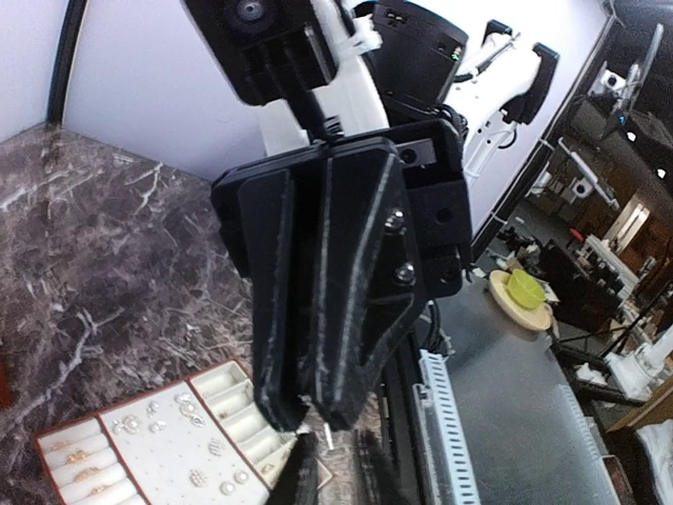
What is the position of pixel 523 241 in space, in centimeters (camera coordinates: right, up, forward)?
(216.7, 14.3, 361.2)

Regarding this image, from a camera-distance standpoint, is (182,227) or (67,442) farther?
(182,227)

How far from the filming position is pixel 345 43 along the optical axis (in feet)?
0.361

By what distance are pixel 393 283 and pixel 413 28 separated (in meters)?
0.130

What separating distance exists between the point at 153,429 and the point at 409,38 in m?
0.323

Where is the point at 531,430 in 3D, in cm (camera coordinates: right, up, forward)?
(32.5, -28.1, 46.5)

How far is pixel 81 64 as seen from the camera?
567 mm

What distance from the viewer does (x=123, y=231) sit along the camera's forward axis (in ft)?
1.437

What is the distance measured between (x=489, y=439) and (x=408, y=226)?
1.459 feet

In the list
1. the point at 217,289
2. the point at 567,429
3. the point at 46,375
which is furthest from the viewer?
the point at 567,429

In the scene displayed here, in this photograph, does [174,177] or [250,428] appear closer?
[250,428]

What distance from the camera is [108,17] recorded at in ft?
1.705

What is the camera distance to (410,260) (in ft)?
0.398

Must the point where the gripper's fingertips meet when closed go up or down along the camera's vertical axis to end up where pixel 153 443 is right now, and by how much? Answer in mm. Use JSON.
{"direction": "down", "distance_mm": 96}

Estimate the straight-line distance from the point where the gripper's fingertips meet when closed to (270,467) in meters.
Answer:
0.027

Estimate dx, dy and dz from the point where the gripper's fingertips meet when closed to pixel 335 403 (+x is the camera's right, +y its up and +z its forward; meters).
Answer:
(-0.001, 0.023, -0.021)

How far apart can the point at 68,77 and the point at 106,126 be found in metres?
0.152

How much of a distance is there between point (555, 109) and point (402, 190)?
2.417ft

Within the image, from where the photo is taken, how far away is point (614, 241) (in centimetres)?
391.3

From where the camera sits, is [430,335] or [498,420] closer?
[498,420]

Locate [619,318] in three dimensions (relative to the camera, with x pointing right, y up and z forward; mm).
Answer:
(3434, -750, 3234)

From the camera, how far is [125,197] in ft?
1.624

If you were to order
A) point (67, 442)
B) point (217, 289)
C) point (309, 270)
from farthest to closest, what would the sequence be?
point (217, 289)
point (67, 442)
point (309, 270)

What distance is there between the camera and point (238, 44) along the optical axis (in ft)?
0.307

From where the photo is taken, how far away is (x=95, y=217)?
43.2cm

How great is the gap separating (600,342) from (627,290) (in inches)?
35.99

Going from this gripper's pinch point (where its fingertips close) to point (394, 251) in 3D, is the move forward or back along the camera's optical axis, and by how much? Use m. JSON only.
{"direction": "forward", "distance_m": 0.027}
